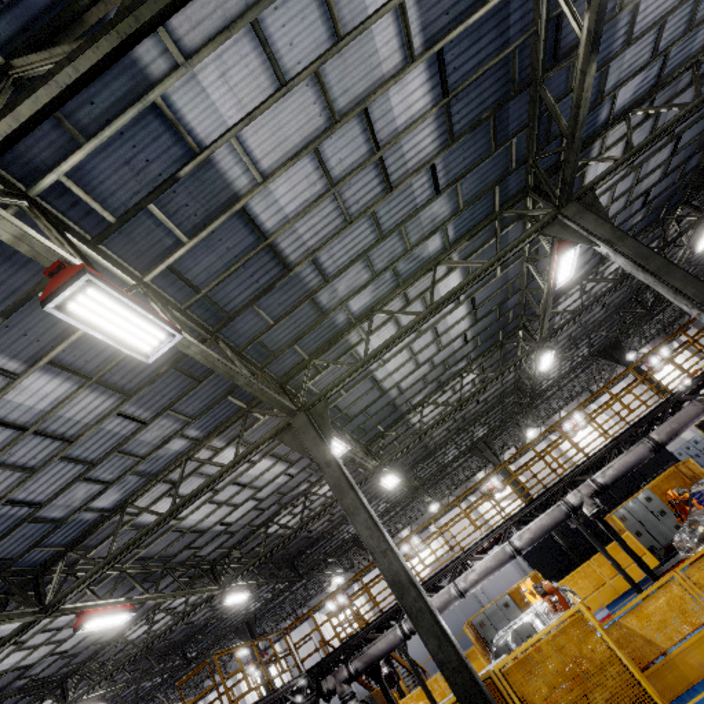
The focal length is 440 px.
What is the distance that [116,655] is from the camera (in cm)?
1896

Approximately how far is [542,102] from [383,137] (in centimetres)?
361

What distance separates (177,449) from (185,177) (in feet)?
22.4

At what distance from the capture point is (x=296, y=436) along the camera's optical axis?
9912 mm

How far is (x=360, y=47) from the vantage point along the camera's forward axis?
19.3ft

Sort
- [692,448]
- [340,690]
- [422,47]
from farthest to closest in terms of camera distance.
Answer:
1. [692,448]
2. [340,690]
3. [422,47]

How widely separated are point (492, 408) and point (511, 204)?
15307 millimetres

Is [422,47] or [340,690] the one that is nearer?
[422,47]

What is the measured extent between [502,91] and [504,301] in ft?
25.5

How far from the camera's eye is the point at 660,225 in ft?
59.6

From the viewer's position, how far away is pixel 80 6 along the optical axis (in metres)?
3.87

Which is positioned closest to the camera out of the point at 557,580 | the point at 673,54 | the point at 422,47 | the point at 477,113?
the point at 422,47

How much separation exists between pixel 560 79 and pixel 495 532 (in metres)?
12.1

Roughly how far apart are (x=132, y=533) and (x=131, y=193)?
10.3 m

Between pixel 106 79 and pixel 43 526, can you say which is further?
pixel 43 526

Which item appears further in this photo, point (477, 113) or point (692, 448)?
point (692, 448)

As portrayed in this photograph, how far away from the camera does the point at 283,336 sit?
9529 mm

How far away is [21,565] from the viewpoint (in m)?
10.2

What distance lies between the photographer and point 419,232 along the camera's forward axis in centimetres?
960

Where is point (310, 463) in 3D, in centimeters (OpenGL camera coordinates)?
(-151, -392, -1562)

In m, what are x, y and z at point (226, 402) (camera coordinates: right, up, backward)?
(-2.94, -1.17, -10.12)

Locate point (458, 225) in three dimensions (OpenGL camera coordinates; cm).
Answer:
(241, 293, -1024)

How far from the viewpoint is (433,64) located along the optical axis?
6740 mm
